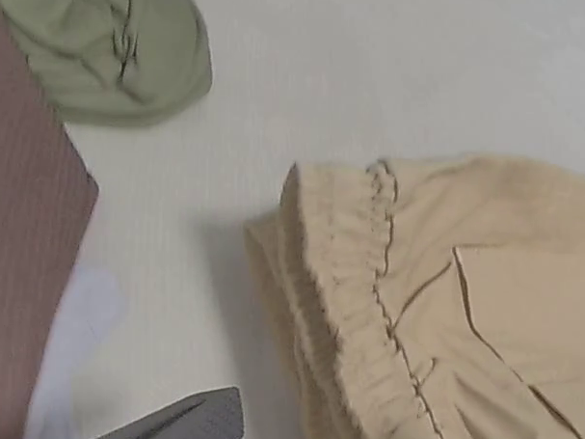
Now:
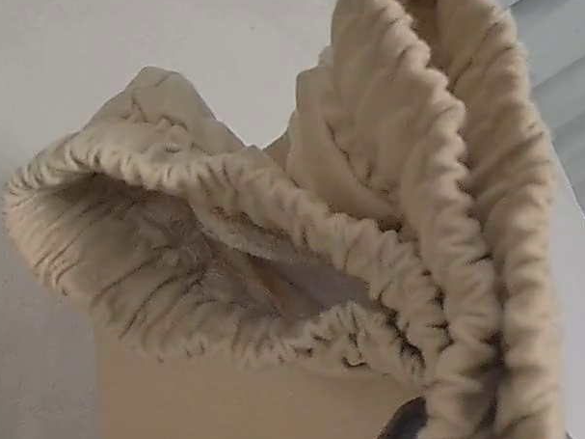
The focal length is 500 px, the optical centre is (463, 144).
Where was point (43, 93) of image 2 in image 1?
[286, 41]
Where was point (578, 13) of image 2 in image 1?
out of view
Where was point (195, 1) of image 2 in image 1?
out of view
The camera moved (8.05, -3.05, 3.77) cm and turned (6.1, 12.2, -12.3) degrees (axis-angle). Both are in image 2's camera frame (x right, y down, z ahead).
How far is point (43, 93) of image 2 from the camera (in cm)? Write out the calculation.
Match in image 1: (286, 41)
Lens distortion: too large to triangulate
Depth by eye ≈ 22.3 cm
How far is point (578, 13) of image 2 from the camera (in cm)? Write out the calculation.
Match in image 1: out of view, so can't triangulate
Depth by eye ≈ 143.3 cm
